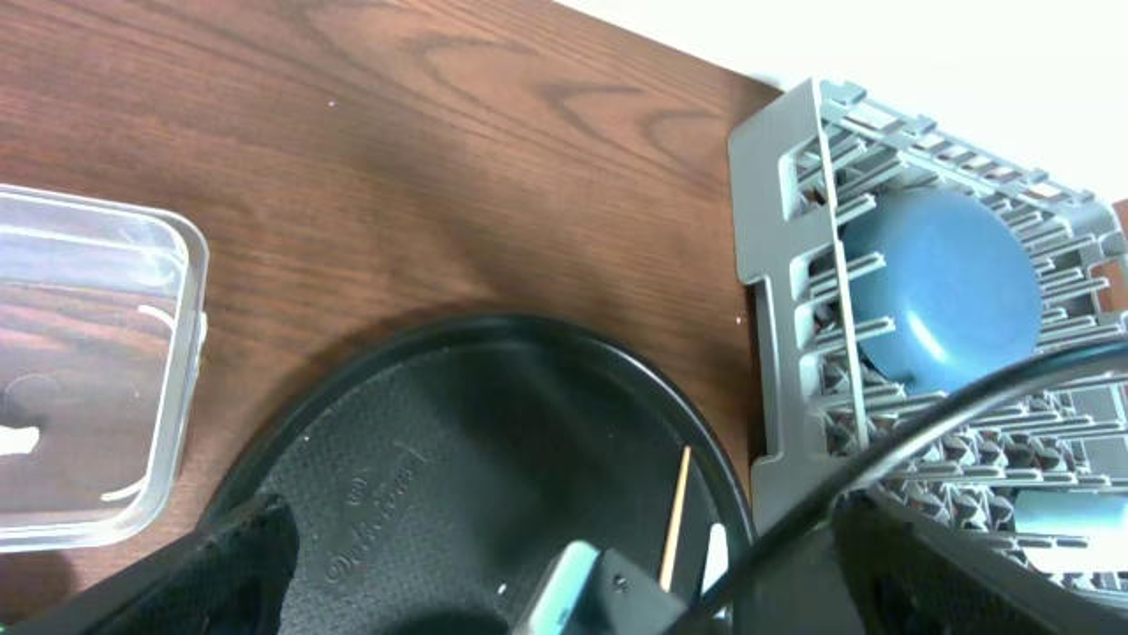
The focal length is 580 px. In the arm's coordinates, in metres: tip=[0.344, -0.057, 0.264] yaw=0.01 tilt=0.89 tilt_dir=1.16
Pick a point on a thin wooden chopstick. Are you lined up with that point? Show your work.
Thin wooden chopstick: at (682, 470)
Where the gripper would land if lowered straight down: (353, 514)
Offset right in the image: about 0.226 m
Offset up in the image: about 0.033 m
Image right, in the arm's axes = (cos(yaw), sin(yaw)) = (cos(0.01), sin(0.01)) = (1.000, 0.010)
Image up, in the arm's axes = (-sin(yaw), cos(yaw)) = (-0.010, 1.000)
Move = offset right * image right + offset up * image up = 0.226 * (1.000, 0.010) + 0.033 * (-0.010, 1.000) = (0.226, 0.035) m
New position = tip + move = (0.344, -0.057) + (0.226, 0.035) = (0.570, -0.022) m
Length of the move = sqrt(0.226^2 + 0.035^2) = 0.229 m
Lined up (within 0.02 m)? 0.229 >= 0.02, so no
